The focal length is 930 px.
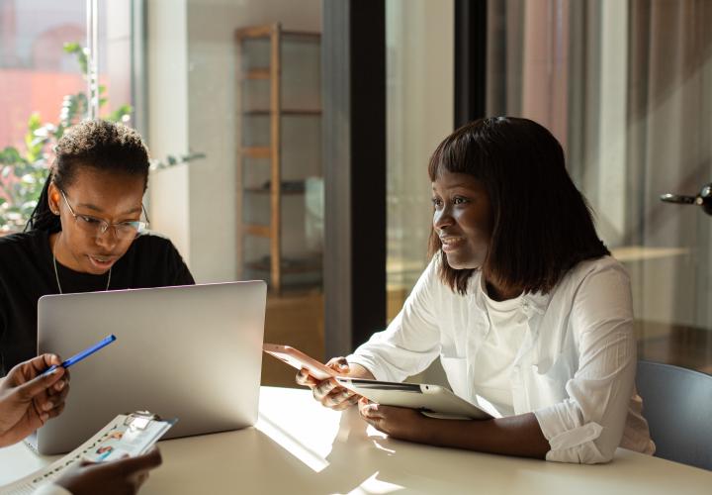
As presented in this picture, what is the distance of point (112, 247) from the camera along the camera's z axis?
73.9 inches

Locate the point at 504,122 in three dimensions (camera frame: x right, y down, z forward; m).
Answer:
(0.29, -0.25, 1.83)

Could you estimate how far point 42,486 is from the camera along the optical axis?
1.27m

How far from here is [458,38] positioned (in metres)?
3.45

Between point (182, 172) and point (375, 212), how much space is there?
64 cm

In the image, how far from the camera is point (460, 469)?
1490mm

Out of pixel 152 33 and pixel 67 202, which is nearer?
pixel 67 202

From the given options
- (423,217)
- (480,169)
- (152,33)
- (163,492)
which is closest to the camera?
(163,492)

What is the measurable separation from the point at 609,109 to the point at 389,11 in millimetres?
838

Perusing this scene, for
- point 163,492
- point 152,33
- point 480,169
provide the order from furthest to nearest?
point 152,33 → point 480,169 → point 163,492

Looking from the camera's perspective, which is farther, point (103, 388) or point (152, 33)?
point (152, 33)

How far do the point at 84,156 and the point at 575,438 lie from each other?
1.09 meters

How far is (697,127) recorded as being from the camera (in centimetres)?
296

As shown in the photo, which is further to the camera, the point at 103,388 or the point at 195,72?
the point at 195,72

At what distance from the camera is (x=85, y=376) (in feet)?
4.88

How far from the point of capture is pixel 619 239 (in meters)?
3.19

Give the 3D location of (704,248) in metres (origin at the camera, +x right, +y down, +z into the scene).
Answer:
(1.12, 0.00, 2.97)

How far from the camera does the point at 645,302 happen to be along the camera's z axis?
3.16 metres

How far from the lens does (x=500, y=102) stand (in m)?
3.44

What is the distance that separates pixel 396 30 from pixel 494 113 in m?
0.49

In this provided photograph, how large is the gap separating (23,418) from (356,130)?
1.78 meters

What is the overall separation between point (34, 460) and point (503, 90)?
7.89ft

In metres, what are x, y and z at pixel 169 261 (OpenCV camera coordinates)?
(-0.43, 0.03, 2.13)
